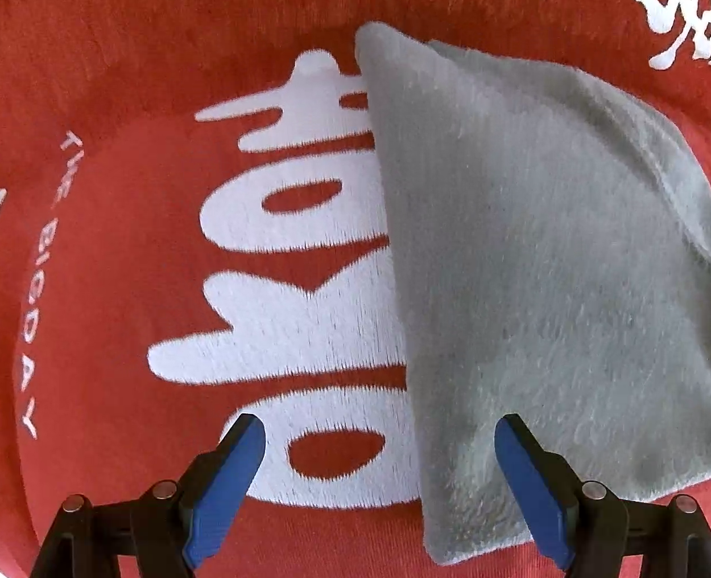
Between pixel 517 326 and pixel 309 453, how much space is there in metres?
0.12

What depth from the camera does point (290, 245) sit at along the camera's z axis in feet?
0.65

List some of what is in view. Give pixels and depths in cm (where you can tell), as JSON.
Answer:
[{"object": "grey fleece cloth", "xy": [546, 277], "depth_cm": 12.9}, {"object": "red blanket", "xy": [91, 78]}]

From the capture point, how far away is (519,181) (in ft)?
0.47

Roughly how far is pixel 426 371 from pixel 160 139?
28.2 cm

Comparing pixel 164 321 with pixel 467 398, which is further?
pixel 164 321

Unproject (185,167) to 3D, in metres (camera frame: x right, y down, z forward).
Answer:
(-0.127, -0.093, 0.232)

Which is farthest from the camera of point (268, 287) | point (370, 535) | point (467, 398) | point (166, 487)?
point (268, 287)

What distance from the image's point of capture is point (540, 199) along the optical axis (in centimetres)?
14.2

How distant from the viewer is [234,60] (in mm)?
230

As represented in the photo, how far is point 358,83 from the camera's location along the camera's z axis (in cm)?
24.4

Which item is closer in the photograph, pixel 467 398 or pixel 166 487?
pixel 166 487

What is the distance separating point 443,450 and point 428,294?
5.8cm

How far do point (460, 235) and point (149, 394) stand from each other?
7.48 inches

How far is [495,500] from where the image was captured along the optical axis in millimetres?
105

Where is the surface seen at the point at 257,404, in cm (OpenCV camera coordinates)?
(-5.1, 5.9, 17.1)

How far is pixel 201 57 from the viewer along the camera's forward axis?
0.22 m

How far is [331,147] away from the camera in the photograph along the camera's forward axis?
0.22 meters
